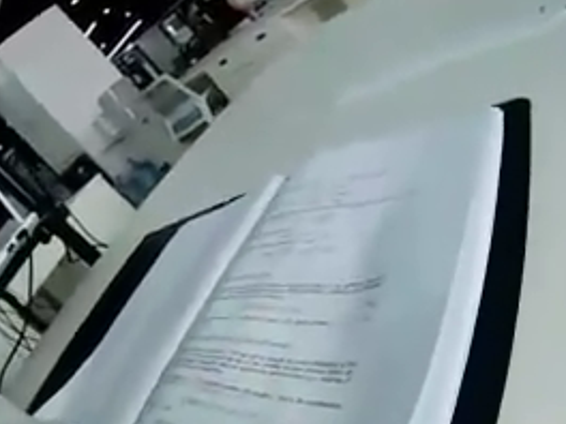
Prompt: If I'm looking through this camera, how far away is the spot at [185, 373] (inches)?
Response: Estimated at 9.4 inches.

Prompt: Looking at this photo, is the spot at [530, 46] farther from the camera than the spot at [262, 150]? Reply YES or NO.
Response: NO.

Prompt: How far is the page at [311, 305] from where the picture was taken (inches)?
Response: 8.6 inches from the camera.

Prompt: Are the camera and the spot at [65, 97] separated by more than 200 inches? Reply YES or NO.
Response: NO.

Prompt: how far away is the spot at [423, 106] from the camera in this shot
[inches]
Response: Somewhere near 13.1 inches.

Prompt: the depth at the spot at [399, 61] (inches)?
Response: Approximately 17.9 inches.

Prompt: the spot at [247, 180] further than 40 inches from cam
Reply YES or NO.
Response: NO.

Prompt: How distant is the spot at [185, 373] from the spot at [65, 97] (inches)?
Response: ~182.3 inches

